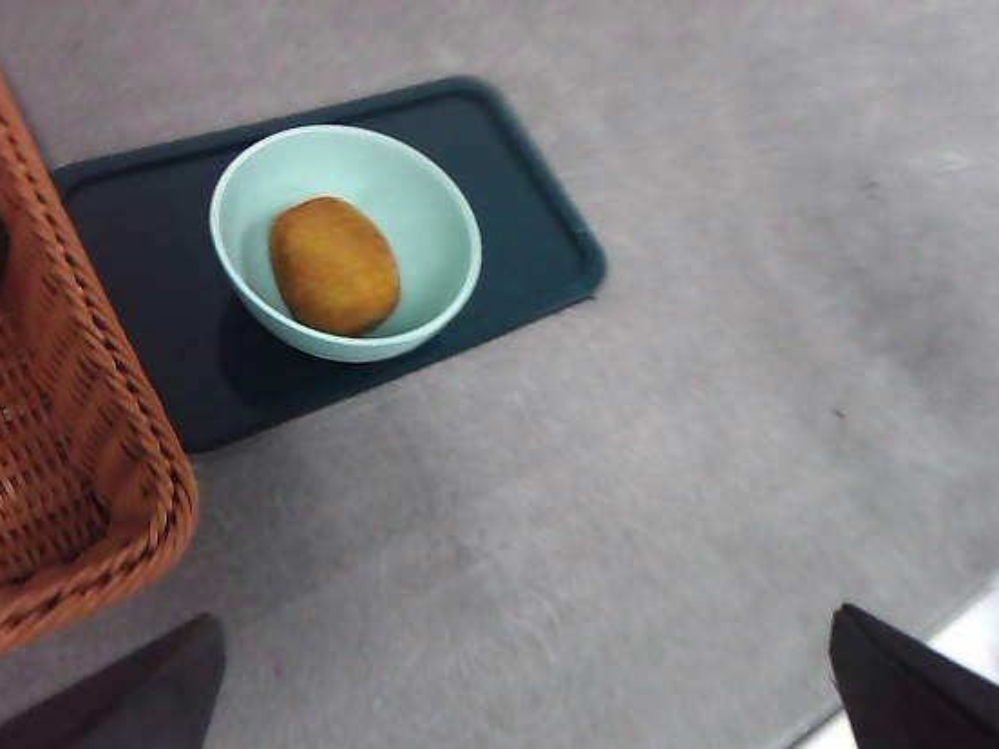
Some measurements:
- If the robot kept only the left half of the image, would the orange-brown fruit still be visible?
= yes
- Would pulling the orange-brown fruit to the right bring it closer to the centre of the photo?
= yes
